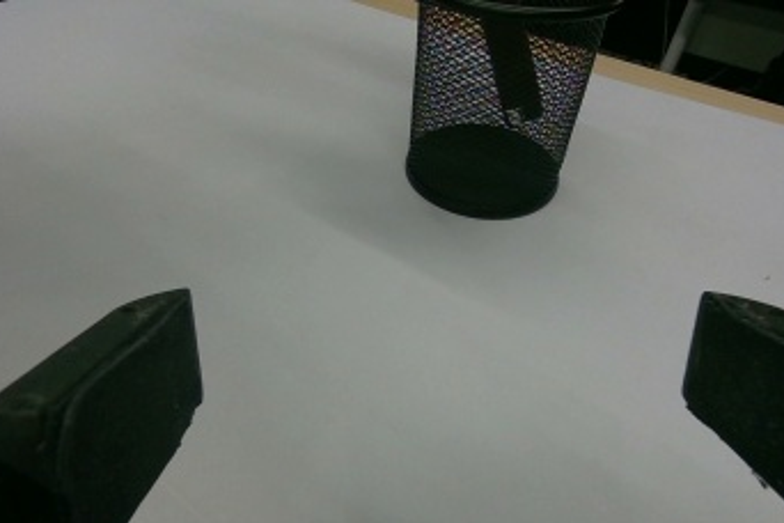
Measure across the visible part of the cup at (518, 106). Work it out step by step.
True span ≈ 7.5 cm
Edge pixels: (413, 99), (578, 111)
Span in the image = sqrt((578 - 413)^2 + (111 - 99)^2) = 165 px
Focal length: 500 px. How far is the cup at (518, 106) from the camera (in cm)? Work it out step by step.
Distance = focal length * true span / span in the image = 500 * 7.5 / 165 = 22.7 cm
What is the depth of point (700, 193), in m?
0.274
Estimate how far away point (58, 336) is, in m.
0.190
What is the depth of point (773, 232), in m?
0.253
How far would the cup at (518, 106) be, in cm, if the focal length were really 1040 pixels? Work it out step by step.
Distance = focal length * true span / span in the image = 1040 * 7.5 / 165 = 47.3 cm
